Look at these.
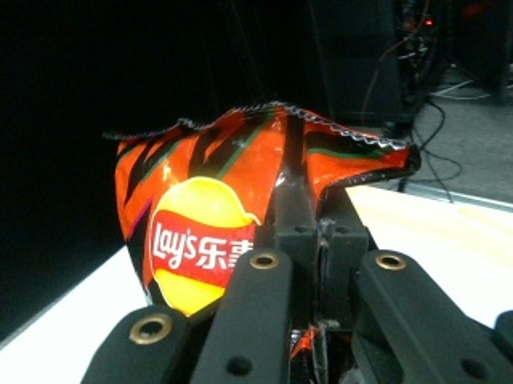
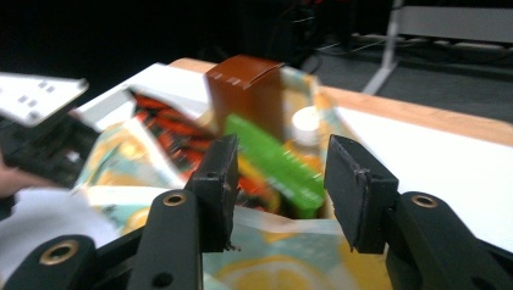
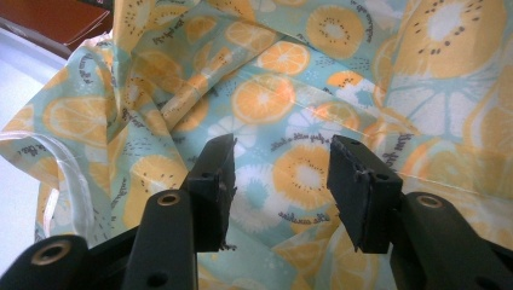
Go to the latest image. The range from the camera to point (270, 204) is 7.0 in.
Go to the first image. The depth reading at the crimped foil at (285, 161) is 4.8 in.
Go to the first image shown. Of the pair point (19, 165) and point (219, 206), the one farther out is point (19, 165).
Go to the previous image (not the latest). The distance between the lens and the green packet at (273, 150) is 8.4 in.
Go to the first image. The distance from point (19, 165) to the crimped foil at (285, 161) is 40.5 in.
